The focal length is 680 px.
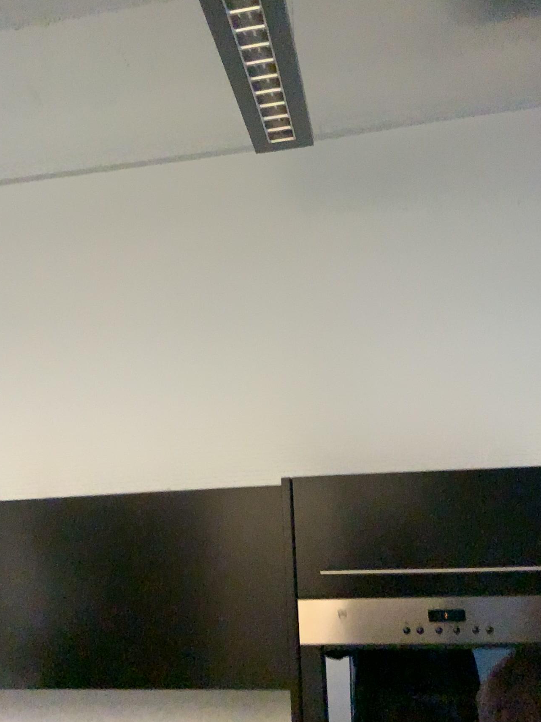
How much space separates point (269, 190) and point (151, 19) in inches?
31.4

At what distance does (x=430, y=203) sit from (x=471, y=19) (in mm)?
621

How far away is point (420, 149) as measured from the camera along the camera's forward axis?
209 centimetres

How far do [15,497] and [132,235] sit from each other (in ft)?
2.96

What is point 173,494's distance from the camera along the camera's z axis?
166 centimetres

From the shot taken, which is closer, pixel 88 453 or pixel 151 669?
pixel 151 669

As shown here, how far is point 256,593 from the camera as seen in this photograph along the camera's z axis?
1550mm

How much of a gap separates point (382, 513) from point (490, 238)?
3.42ft

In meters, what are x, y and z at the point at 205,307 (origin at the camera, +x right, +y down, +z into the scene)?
(-0.20, -0.16, 2.10)

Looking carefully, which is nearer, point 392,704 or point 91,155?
point 392,704

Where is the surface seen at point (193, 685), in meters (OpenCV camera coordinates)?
(-0.18, 0.74, 1.55)

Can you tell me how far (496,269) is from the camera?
1963mm

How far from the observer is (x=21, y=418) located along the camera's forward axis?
213cm

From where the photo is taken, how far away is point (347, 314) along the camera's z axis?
6.61 feet

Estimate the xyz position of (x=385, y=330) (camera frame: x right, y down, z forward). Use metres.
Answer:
(0.34, -0.09, 1.98)

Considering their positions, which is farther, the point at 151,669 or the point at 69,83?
the point at 69,83

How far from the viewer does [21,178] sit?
7.59ft

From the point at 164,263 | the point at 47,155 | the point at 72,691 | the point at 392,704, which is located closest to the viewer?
the point at 392,704

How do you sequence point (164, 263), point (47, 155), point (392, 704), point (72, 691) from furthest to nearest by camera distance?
point (47, 155) > point (164, 263) > point (72, 691) > point (392, 704)

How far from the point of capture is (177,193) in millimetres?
2204

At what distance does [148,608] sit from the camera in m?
1.59

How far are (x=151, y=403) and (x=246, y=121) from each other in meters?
0.89

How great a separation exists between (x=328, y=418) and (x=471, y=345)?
45 centimetres
